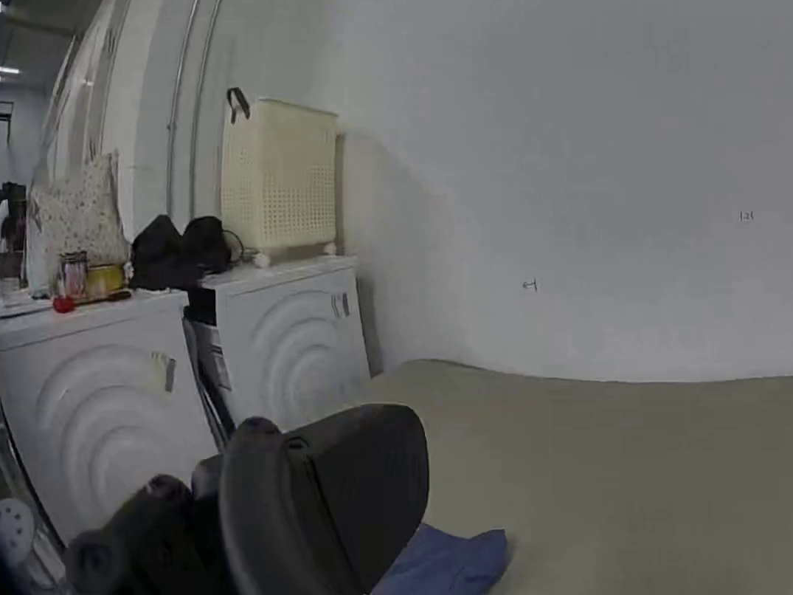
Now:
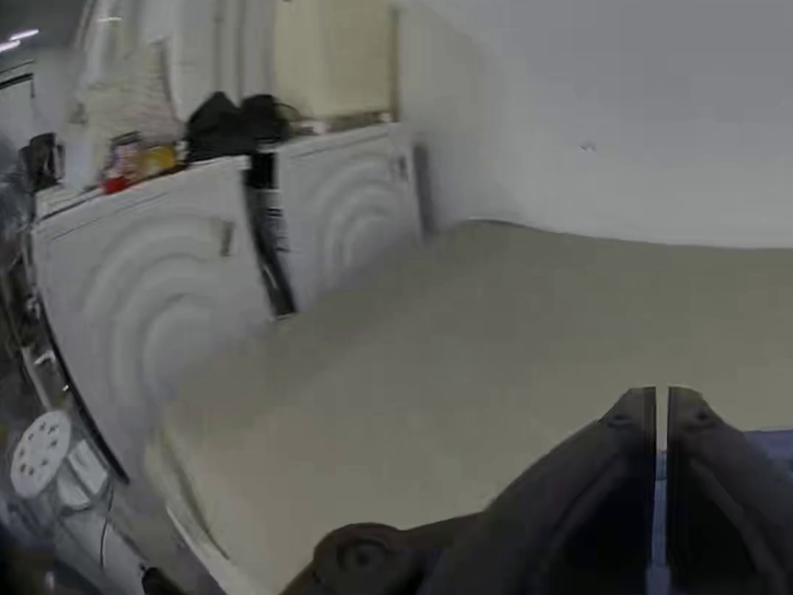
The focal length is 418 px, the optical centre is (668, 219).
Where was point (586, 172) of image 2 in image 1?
[530, 311]
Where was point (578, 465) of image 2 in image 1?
on the gripper
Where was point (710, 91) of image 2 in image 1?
[650, 225]
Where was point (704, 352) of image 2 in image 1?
[647, 517]
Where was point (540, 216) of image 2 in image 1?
[487, 356]
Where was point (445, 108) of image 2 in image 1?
[389, 242]
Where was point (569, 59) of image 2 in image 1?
[508, 196]
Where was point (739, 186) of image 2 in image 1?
[687, 319]
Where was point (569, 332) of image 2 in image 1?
[508, 498]
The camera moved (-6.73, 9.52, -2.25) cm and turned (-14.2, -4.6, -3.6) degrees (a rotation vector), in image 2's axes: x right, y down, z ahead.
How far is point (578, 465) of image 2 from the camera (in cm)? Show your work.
In image 1: it moves with the camera, so can't triangulate
Estimated depth: about 7.4 cm
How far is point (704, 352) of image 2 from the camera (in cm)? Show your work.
In image 1: (647, 517)
Lens distortion: too large to triangulate
Estimated depth: about 66.2 cm
